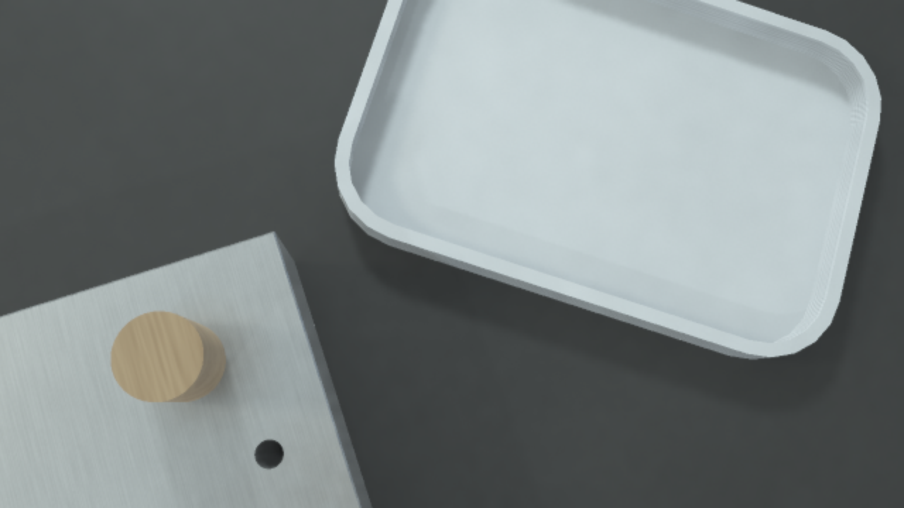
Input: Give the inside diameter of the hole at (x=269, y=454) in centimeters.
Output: 0.8
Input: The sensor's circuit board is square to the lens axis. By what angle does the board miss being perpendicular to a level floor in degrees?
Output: 79
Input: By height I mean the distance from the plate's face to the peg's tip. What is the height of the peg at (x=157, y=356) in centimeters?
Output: 2.7
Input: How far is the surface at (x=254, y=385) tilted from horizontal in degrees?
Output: 0
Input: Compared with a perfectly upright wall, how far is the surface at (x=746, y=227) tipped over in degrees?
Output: 90
